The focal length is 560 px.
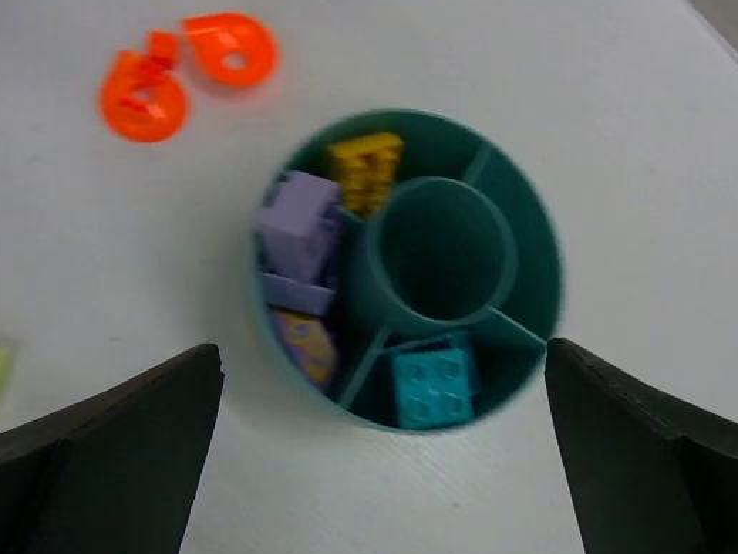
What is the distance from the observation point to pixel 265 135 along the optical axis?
34.3 cm

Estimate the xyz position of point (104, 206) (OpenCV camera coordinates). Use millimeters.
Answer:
(-141, -38, 309)

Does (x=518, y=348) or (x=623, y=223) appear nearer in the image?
(x=518, y=348)

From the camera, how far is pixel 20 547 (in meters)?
0.074

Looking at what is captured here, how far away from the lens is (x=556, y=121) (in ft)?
1.349

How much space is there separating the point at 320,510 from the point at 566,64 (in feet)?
1.192

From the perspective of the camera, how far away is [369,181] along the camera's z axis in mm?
274

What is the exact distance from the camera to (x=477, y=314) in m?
0.223

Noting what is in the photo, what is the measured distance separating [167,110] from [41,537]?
0.932 feet

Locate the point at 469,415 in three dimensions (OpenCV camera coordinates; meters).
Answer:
(0.044, 0.061, 0.243)

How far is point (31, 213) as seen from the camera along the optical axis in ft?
0.977

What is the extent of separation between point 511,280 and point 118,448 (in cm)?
17.0

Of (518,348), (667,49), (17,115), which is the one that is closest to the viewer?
(518,348)

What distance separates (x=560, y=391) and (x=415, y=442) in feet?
0.685

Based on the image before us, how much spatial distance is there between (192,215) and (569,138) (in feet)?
0.896

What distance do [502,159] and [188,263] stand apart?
17.7 cm

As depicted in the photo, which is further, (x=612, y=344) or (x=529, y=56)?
(x=529, y=56)

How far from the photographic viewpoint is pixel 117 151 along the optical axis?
1.040 feet

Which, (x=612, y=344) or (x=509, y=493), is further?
(x=612, y=344)

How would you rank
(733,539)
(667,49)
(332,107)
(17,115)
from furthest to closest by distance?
(667,49) → (332,107) → (17,115) → (733,539)

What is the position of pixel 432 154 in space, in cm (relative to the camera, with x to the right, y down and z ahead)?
(3.3, -6.2, 28.5)

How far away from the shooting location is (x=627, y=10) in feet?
1.512

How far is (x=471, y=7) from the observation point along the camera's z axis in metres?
0.412
